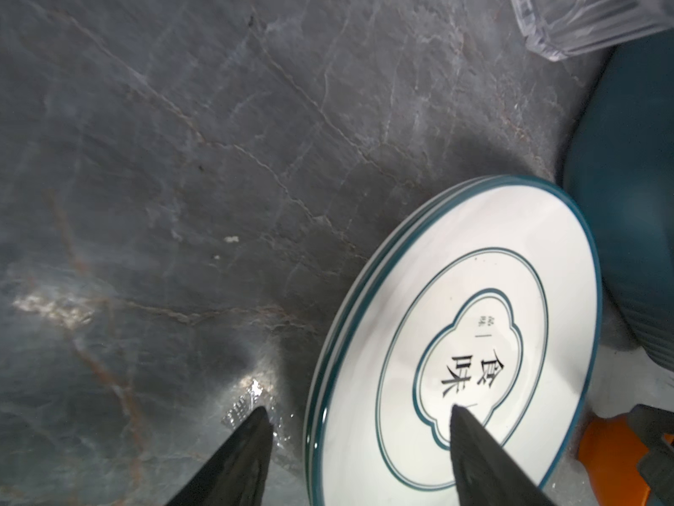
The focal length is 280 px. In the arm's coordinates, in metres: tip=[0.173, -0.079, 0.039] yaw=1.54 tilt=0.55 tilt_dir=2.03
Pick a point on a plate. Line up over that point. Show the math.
Plate: pixel (469, 325)
Going straight down, the gripper lands at: (345, 400)
Offset right in the picture ≈ 0.082 m
Offset up in the picture ≈ 0.003 m
Picture right, in the arm's axes = (cos(yaw), sin(yaw)) = (cos(1.54), sin(1.54)) = (0.031, 1.000)
Picture up, in the arm's axes = (-sin(yaw), cos(yaw)) = (-1.000, 0.031)
Move = offset right × picture right + offset up × picture up = 0.082 × (0.031, 1.000) + 0.003 × (-1.000, 0.031) = (0.000, 0.082) m
New position = tip + move = (0.173, -0.079) + (0.000, 0.082) = (0.173, 0.003) m
Distance to move = √(0.000² + 0.082²) = 0.082 m
Lined up to begin with (within 0.02 m)? 0.082 ≥ 0.02, so no
